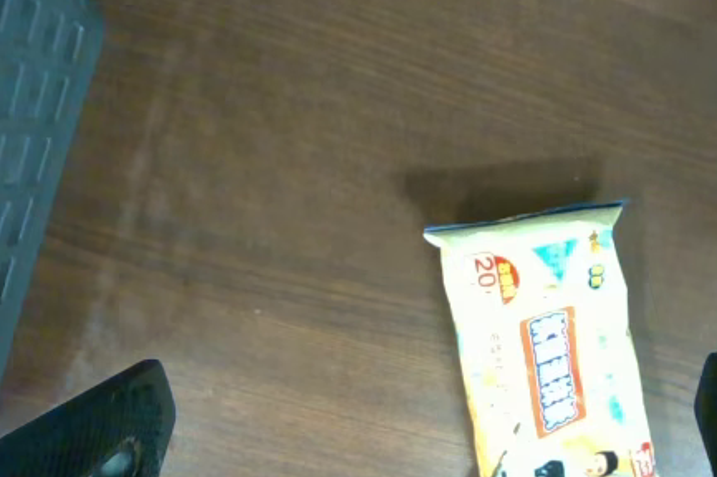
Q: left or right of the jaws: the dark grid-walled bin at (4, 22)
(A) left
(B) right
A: A
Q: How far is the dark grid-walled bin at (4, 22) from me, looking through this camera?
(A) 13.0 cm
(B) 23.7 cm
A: B
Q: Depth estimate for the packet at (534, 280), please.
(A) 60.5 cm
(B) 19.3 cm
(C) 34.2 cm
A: C
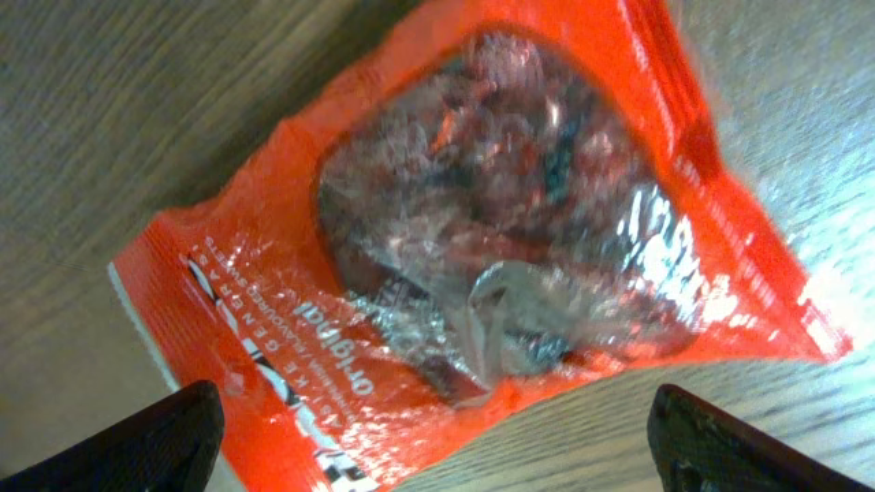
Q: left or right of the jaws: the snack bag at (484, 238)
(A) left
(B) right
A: B
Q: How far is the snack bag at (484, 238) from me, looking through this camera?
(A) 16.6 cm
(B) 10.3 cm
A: B
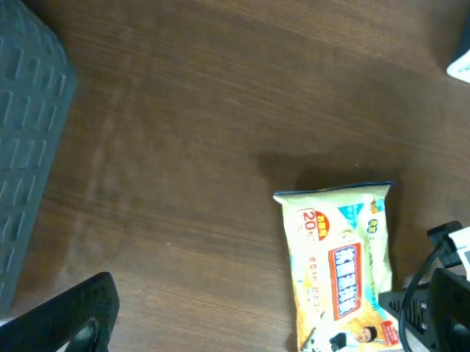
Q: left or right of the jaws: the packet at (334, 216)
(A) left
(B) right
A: B
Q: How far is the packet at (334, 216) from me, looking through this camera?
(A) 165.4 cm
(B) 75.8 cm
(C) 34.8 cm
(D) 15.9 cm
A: C
